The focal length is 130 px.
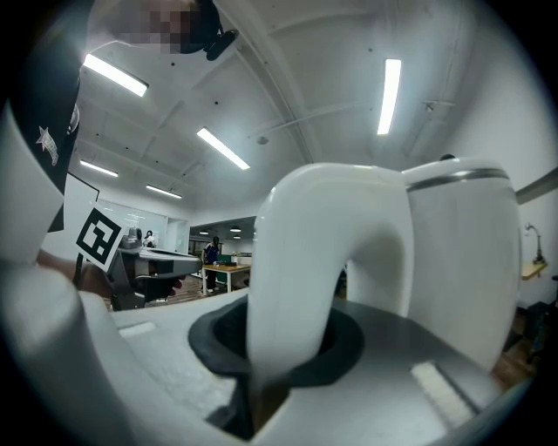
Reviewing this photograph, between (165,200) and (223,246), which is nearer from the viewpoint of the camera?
(165,200)

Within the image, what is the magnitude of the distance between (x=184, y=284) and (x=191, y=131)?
14.333 feet

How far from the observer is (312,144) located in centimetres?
258.3

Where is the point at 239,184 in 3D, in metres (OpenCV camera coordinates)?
(-1.384, -1.317, 4.194)

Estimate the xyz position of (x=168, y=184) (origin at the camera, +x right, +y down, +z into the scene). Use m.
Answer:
(-4.382, -1.543, 4.131)

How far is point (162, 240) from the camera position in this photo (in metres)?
3.998

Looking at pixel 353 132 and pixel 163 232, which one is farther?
pixel 163 232

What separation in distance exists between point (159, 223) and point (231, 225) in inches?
118.79

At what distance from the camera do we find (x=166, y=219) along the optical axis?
4.149 metres

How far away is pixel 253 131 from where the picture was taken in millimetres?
2508

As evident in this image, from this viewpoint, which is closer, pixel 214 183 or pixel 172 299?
pixel 172 299

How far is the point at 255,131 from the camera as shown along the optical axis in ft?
8.223

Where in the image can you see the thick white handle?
(301, 262)

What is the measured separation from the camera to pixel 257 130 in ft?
8.081

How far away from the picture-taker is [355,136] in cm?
228.7

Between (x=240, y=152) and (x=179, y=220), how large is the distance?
4.158 metres

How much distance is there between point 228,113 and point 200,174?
2.679 metres

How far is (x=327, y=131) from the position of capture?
90.71 inches
